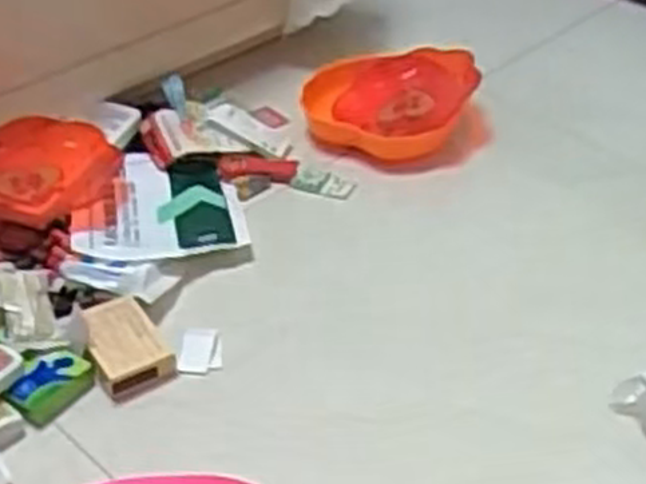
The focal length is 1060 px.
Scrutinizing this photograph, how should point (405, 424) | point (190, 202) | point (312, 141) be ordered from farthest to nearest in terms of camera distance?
point (312, 141) > point (190, 202) > point (405, 424)

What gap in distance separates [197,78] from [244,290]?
1.890 feet

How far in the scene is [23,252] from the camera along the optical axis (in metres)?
1.272

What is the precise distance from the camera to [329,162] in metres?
1.425

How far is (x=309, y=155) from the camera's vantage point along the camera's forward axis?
1.461 metres

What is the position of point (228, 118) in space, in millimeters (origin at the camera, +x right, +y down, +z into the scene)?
(-131, -170, 1472)

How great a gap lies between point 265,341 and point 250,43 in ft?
2.119

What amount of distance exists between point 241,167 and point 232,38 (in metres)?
0.351

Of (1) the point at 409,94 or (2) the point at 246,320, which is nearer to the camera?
(2) the point at 246,320

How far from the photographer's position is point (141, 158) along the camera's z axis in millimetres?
1411

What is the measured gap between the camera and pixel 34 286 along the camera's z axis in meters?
1.159

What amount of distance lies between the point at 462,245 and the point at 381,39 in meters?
0.433

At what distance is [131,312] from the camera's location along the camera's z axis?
3.729 ft

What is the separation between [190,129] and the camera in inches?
56.69

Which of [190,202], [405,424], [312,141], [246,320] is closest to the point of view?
[405,424]

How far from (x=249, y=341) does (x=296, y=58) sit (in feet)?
2.066

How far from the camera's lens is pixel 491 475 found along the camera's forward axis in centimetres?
100.4

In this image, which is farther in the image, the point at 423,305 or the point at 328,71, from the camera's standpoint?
the point at 328,71

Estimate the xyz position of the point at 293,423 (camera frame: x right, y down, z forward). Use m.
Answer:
(-0.029, 0.179, 1.040)

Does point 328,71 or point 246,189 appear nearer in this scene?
point 246,189

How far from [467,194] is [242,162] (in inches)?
11.97

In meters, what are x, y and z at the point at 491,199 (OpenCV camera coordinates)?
(0.223, -0.056, 1.406)

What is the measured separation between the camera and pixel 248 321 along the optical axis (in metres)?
1.176
